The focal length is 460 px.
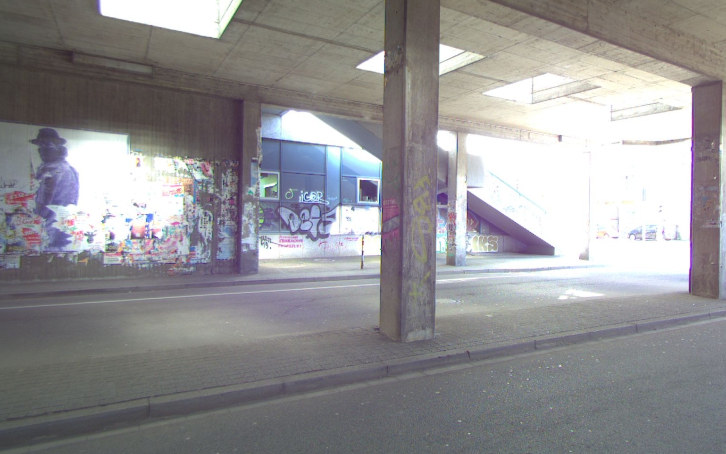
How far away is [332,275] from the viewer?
12.6 m

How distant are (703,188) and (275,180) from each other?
41.5 feet

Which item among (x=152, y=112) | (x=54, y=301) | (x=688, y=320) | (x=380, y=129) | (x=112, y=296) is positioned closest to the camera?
(x=380, y=129)

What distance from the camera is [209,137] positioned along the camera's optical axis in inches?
484

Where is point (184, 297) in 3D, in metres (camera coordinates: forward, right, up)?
(8.96, -3.29, -1.25)

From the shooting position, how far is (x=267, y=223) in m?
16.6

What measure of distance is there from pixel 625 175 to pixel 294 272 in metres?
50.0

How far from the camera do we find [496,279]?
1165 centimetres

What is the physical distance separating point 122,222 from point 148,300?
3.70 m

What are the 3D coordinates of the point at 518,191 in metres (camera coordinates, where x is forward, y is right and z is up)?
(19.56, 6.71, 1.48)

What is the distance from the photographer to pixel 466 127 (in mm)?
15861

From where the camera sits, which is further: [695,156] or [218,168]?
[218,168]

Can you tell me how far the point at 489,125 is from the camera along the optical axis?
16325 millimetres

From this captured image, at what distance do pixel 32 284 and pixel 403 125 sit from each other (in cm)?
897

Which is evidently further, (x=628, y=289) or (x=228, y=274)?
(x=228, y=274)

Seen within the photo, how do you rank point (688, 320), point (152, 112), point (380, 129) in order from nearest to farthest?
point (380, 129) → point (688, 320) → point (152, 112)

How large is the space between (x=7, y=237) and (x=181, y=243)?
3376mm

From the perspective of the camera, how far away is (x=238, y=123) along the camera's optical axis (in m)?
12.4

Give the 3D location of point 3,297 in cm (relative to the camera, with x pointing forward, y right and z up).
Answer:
(924, -664, -124)

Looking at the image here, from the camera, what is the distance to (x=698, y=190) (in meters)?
8.62

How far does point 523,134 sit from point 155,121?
12396mm

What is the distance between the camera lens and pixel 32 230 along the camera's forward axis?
10.8m

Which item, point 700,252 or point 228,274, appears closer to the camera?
point 700,252
